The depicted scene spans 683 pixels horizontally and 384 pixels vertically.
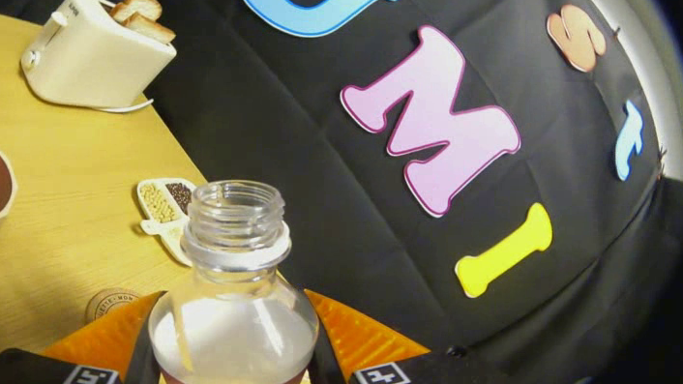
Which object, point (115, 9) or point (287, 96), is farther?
point (287, 96)

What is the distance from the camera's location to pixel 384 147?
0.631 meters

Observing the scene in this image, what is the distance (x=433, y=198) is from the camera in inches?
25.96

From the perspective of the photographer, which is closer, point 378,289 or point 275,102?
point 275,102

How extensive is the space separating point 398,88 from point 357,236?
354 millimetres

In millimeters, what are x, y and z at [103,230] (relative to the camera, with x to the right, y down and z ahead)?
(-247, 55, 266)

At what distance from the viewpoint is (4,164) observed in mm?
108

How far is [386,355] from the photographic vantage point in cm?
9.4

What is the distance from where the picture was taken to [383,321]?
723mm

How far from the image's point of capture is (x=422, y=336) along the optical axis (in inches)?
29.45

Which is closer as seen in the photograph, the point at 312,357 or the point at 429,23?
the point at 312,357

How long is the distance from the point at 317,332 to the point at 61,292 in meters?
0.225

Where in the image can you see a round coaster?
(110, 304)

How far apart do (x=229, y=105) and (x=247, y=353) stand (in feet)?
1.988

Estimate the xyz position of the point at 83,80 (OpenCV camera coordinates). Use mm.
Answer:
(-345, -178, 304)

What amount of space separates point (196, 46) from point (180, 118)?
0.191 m

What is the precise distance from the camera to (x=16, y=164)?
7.81 inches

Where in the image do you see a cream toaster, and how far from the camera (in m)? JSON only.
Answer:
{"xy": [94, 58], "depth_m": 0.284}

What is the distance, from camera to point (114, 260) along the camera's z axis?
0.828 ft
